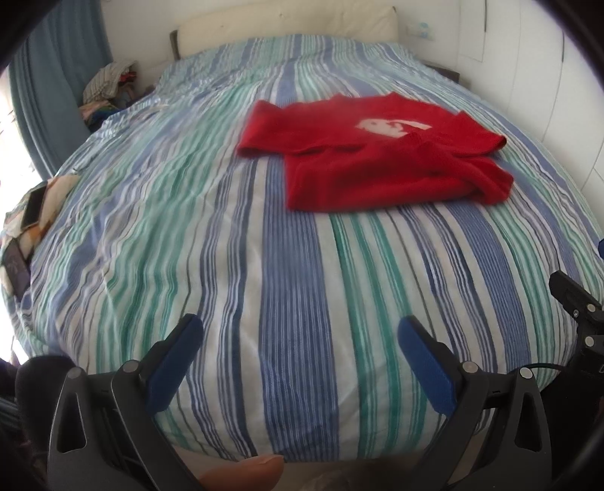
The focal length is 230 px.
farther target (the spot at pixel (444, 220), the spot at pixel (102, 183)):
spot at pixel (102, 183)
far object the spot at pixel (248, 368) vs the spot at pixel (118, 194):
spot at pixel (118, 194)
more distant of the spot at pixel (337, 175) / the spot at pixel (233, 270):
spot at pixel (337, 175)
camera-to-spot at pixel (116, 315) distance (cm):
16.7
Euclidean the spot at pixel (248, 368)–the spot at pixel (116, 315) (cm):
14.4
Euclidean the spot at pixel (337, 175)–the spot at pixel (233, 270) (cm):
14.0
